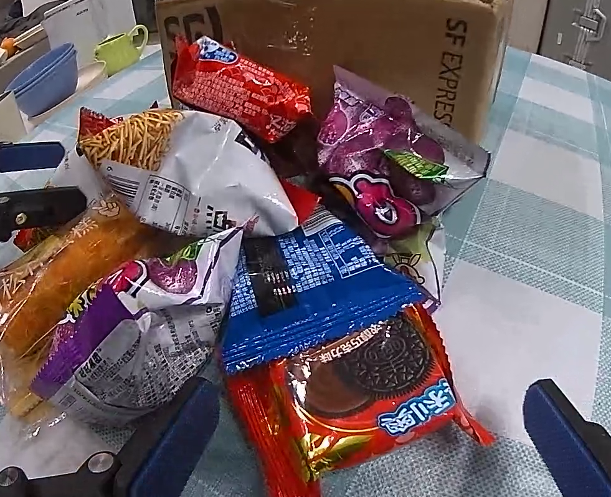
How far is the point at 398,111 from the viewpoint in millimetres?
162

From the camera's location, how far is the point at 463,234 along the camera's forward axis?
20.8cm

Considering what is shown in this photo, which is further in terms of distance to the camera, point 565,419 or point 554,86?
point 554,86

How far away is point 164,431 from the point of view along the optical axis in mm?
81

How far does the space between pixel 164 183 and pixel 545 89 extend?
0.43m

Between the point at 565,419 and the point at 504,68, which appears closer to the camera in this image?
the point at 565,419

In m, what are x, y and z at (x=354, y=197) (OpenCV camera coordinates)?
(0.021, -0.022, 0.164)

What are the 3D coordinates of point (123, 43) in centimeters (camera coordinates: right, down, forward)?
(-48.1, -51.6, 79.2)

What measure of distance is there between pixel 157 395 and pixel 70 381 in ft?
0.11

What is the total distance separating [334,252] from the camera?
0.16 m

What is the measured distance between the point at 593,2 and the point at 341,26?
1.92 metres

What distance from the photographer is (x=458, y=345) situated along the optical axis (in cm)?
16.0

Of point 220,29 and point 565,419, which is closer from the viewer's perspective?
point 565,419

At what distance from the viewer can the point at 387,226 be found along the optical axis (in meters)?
0.17

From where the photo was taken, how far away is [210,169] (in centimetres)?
16.3

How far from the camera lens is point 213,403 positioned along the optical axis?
0.11 m

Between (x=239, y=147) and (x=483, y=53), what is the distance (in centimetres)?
12.0
